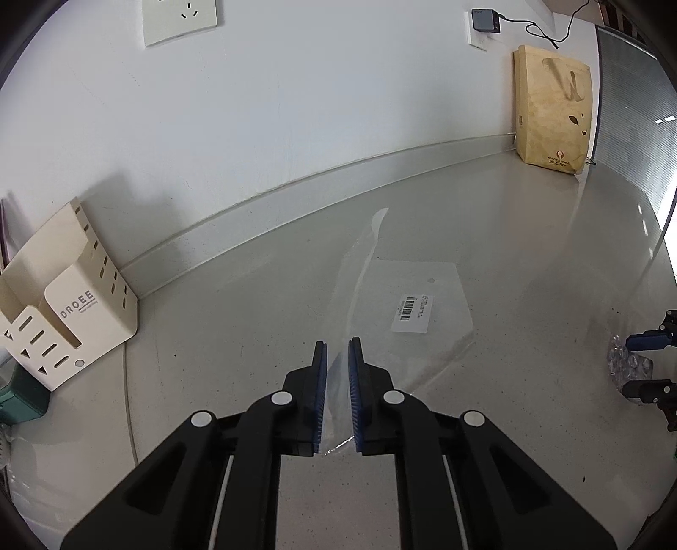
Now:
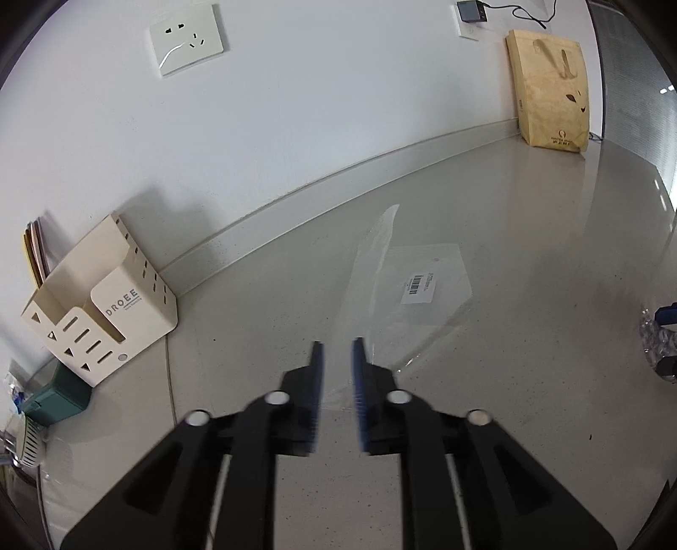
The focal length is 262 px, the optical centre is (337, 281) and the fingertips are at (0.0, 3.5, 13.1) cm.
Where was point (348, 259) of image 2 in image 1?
[330, 269]
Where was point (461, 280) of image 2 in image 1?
[458, 305]
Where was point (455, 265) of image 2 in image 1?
[453, 288]
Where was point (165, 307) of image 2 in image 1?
[123, 311]
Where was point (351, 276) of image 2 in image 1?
[334, 291]
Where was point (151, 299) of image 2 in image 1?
[108, 303]
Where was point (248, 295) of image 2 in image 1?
[215, 304]
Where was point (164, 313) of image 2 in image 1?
[122, 318]
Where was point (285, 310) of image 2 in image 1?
[257, 325]
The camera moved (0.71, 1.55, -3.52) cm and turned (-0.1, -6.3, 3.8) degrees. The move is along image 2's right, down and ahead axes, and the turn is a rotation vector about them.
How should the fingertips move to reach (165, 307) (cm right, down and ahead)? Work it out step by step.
Same point in image 1: (123, 311)
Lens distortion: too large to triangulate
Depth by eye ≈ 28.1 cm
Right of the camera ≈ -22.1 cm
Down from the camera ≈ 3.3 cm
Offset = (right, down, depth) − fingertips = (-22.1, 3.3, 28.1) − (0.0, 3.5, 13.1) = (-22.1, -0.2, 15.0) cm
Would closing now pinch that exact spot? no
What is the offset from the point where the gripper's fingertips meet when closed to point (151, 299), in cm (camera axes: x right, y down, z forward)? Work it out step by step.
Same point in image 1: (108, 303)
Lens distortion: too large to triangulate
Depth by eye ≈ 25.5 cm
Right of the camera ≈ -22.4 cm
Down from the camera ≈ 2.2 cm
Offset = (right, down, depth) − fingertips = (-22.4, 2.2, 25.5) − (0.0, 3.5, 13.1) = (-22.4, -1.3, 12.4) cm
Would closing now pinch that exact spot? no
